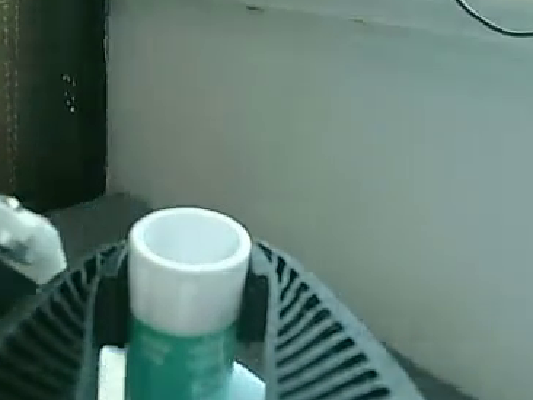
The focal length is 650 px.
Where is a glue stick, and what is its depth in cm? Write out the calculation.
Position in the image: (182, 367)
Endpoints: (128, 343), (234, 345)
Size in pixels = √((234 − 128)² + (345 − 343)²) = 106 px
Real size ≈ 1.9 cm
Distance = focal length × real size ÷ size in pixels = 650 × 1.9 ÷ 106 = 11.7 cm
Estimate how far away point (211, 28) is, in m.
0.537
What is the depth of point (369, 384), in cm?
8.8
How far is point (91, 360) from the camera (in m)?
0.096
